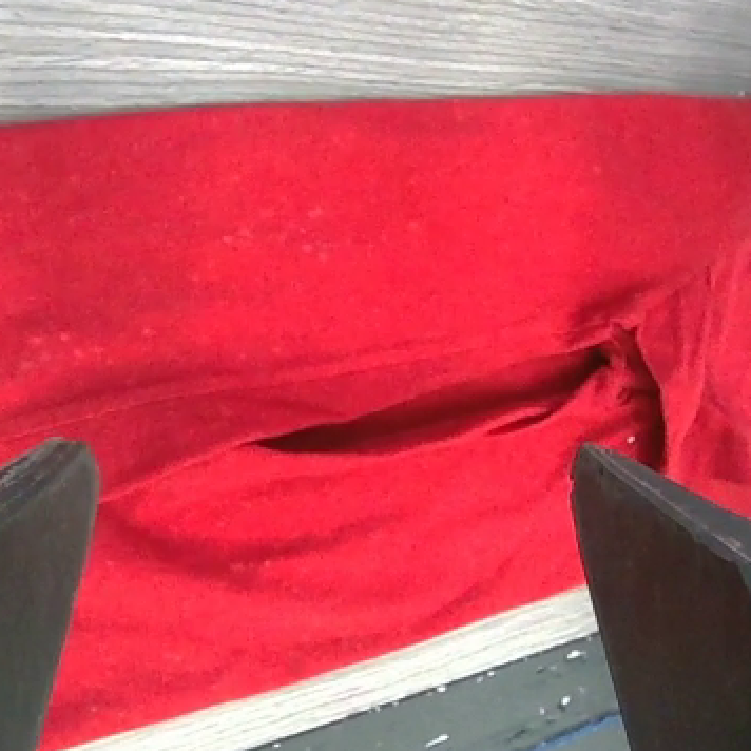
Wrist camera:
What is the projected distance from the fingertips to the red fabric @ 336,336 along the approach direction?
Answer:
~12.8 cm
